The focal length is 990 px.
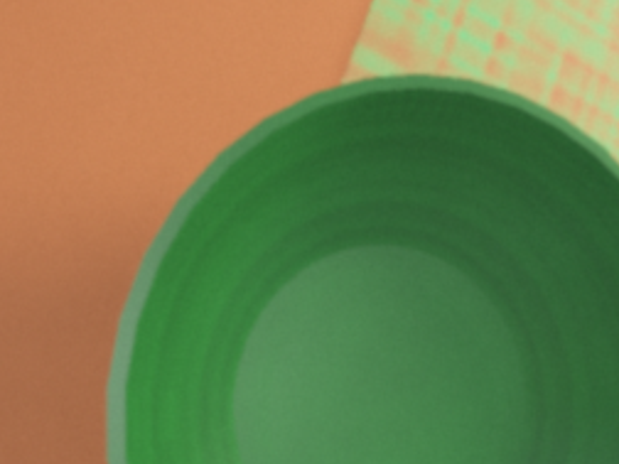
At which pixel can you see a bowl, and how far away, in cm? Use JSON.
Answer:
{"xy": [416, 398], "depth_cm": 22.5}

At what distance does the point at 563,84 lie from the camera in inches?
10.07

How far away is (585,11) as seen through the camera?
26.2cm

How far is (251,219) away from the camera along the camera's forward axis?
0.664 ft

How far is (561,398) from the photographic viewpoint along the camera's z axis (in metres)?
0.232
